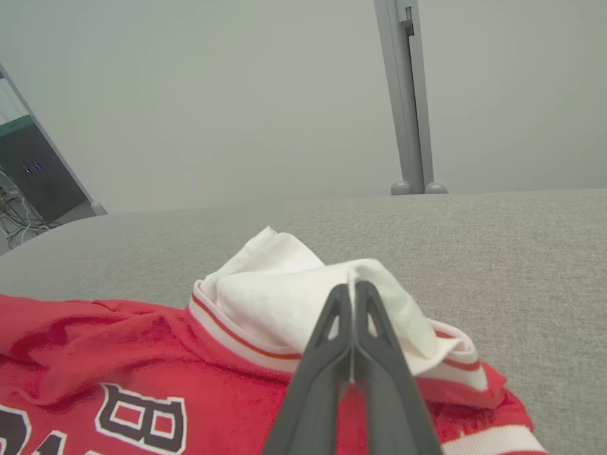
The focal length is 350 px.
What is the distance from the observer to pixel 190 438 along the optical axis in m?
0.152

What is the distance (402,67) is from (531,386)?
0.530 metres

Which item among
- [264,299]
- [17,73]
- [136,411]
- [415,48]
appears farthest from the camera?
[17,73]

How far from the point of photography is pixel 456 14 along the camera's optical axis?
0.465m

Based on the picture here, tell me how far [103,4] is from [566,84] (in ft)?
2.732

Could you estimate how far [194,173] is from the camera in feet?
2.937

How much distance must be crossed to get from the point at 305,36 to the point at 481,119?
0.312 metres

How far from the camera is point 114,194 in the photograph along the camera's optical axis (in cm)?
110.0

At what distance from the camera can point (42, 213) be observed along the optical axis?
202.4cm

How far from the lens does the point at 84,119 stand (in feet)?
3.160

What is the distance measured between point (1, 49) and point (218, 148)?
63.3 cm

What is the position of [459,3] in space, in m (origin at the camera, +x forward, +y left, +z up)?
(0.458, -0.204, 0.294)

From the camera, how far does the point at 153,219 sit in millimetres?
487

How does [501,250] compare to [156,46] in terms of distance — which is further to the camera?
[156,46]

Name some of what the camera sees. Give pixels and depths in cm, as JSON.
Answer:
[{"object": "upright metal post", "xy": [406, 86], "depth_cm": 56.4}]

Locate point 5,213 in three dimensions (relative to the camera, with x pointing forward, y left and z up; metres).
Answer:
(2.034, 1.611, 0.071)

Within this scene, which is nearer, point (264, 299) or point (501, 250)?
point (264, 299)

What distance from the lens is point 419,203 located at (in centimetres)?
30.1
